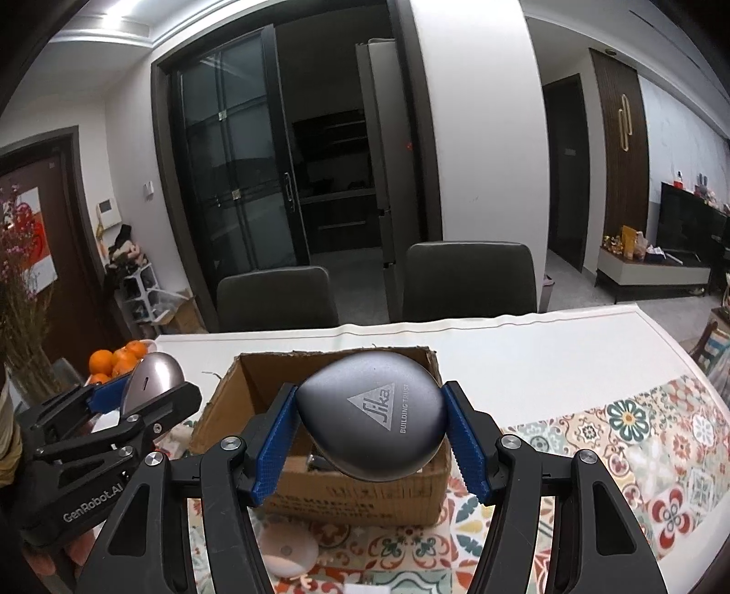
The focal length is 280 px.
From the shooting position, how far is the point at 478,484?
6.6 centimetres

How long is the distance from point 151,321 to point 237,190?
1021mm

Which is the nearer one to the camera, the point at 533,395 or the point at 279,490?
the point at 279,490

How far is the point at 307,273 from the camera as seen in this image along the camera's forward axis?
68.6cm

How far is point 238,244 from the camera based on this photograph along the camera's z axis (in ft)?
5.071

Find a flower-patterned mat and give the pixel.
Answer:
(639, 438)

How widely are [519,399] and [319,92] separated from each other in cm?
350.4

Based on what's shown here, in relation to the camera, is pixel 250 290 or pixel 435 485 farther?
pixel 250 290

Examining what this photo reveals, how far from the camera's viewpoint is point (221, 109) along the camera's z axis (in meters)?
1.110

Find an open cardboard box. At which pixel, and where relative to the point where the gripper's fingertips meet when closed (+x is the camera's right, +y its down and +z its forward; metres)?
(215, 411), offset (-0.163, 0.064, 0.122)

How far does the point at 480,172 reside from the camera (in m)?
1.133

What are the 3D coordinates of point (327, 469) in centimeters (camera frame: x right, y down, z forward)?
(-5.1, 18.8, 30.3)

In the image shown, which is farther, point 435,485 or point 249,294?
point 249,294

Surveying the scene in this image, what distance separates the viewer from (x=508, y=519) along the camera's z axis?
0.045 metres

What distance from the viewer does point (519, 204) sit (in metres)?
1.184

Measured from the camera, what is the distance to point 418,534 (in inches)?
9.39

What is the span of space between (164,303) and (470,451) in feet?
6.445

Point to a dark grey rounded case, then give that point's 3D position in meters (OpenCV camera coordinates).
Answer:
[372,422], at (0.001, 0.037, 0.091)

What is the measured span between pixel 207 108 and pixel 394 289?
5.429 ft

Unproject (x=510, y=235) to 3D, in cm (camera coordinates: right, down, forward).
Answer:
(72.3, -40.8, 127.3)
